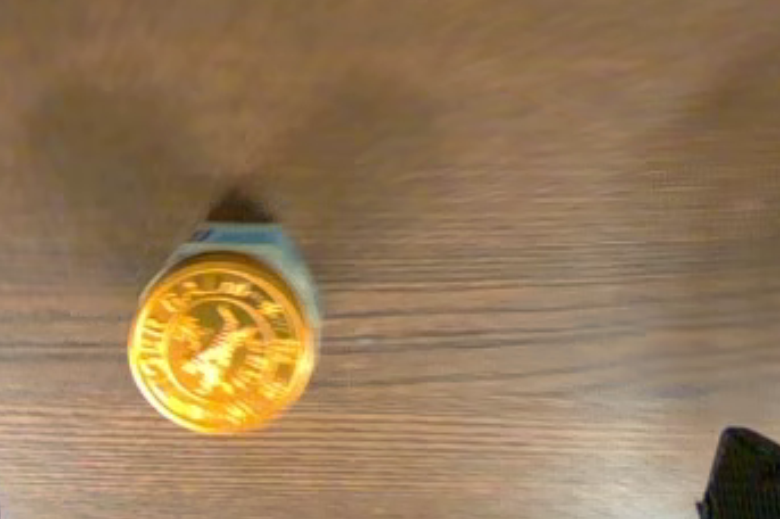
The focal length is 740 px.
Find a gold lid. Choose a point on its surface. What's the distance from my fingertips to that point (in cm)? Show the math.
Where the fingertips would meet: pixel (350, 473), depth ≈ 9.5 cm
Gold lid: pixel (221, 347), depth ≈ 16.2 cm
Forward = object depth - fingertip depth = 16.2 - 9.5 = 6.7 cm
Right of the fingertips ≈ -2.9 cm
Down from the fingertips ≈ -0.4 cm
Straight-line distance = √(forward² + right² + down²) = √(6.7² + (-2.9)² + (-0.4)²) = 7.3 cm
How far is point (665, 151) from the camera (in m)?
0.215
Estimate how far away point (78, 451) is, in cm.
21.8
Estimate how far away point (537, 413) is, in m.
0.224
